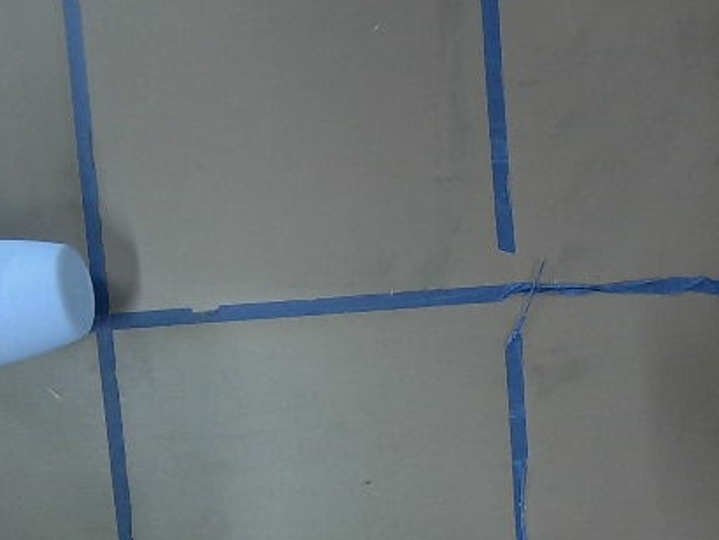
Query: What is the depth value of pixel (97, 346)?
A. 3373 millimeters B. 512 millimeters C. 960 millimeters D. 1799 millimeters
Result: B
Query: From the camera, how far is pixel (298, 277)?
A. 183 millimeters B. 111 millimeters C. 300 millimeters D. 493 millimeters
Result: D
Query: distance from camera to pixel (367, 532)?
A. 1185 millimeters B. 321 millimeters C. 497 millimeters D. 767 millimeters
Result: C
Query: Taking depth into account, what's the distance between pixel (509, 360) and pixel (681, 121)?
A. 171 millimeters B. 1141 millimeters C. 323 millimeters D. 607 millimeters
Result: A
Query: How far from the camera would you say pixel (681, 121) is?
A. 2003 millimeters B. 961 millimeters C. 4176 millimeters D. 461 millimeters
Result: D
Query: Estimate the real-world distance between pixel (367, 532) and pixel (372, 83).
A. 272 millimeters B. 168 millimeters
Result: A
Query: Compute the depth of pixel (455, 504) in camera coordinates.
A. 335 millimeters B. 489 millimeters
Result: B
